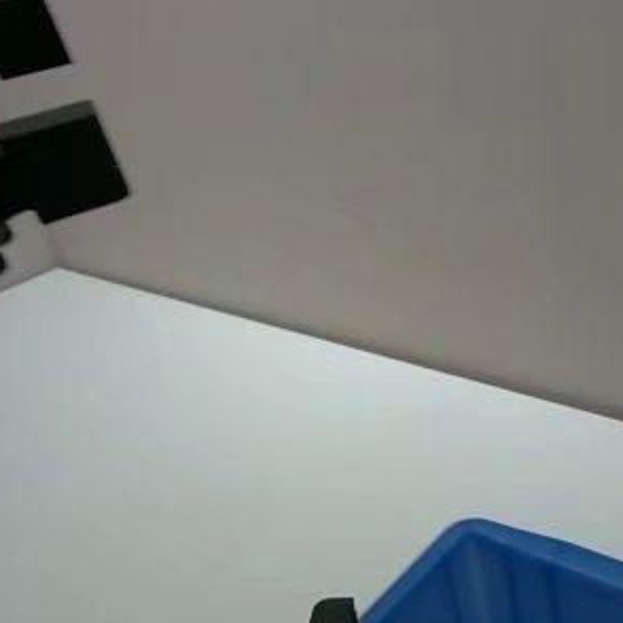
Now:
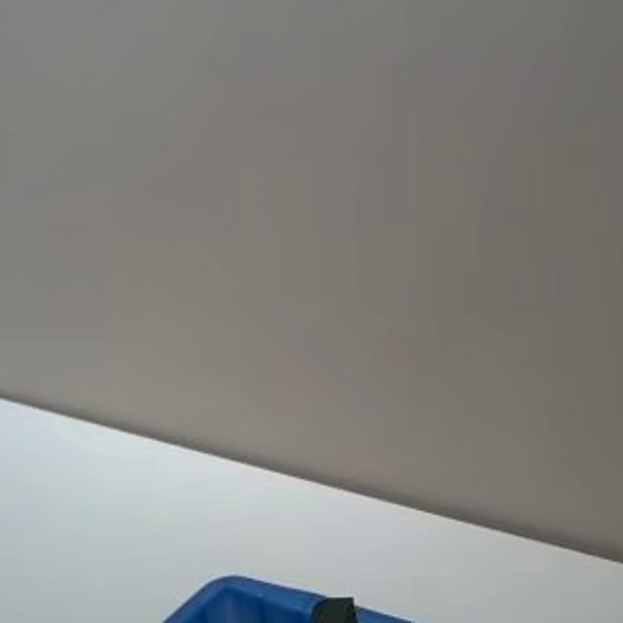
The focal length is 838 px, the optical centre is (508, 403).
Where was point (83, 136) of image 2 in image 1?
[298, 42]
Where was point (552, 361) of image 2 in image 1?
out of view
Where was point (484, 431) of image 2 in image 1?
out of view
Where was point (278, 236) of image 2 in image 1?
[504, 133]
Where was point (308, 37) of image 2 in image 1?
out of view
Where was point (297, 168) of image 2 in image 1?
[523, 52]
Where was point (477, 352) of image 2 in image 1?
out of view
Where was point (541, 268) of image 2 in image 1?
out of view
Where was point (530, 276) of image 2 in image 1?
out of view
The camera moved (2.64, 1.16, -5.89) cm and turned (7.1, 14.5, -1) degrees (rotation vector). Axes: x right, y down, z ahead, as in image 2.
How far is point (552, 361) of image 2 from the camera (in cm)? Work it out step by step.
Match in image 1: out of view, so can't triangulate
Depth by eye ≈ 51.9 cm
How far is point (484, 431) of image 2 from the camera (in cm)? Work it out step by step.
Match in image 1: out of view, so can't triangulate
Depth by eye ≈ 55.9 cm
